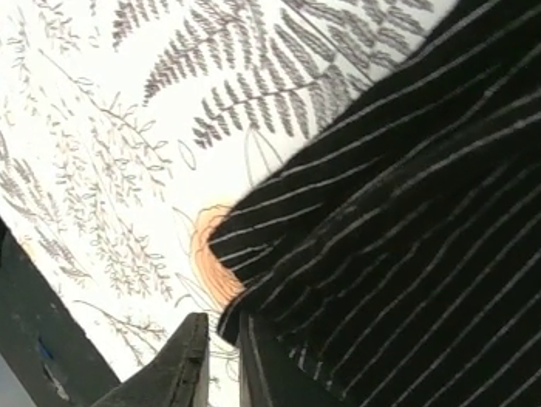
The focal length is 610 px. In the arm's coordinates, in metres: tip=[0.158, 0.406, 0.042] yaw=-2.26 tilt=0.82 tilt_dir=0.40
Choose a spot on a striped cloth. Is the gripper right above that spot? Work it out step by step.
Striped cloth: pixel (492, 248)
Going straight down, the gripper lands at: (288, 283)
Offset right in the image ~ 0.052 m
Offset up in the image ~ 0.035 m
Image right, in the arm's axes = (cos(yaw), sin(yaw)) = (cos(-2.26), sin(-2.26)) = (-0.636, -0.772)
Image up, in the arm's axes = (-sin(yaw), cos(yaw)) = (0.772, -0.636)
Move = offset right * image right + offset up * image up = 0.052 * (-0.636, -0.772) + 0.035 * (0.772, -0.636) = (-0.006, -0.062) m
Goal = tip + move = (0.158, 0.406) + (-0.006, -0.062) = (0.152, 0.344) m
Distance to move = sqrt((-0.006)**2 + (-0.062)**2) = 0.062 m
Lined up (within 0.02 m)? 0.062 >= 0.02, so no
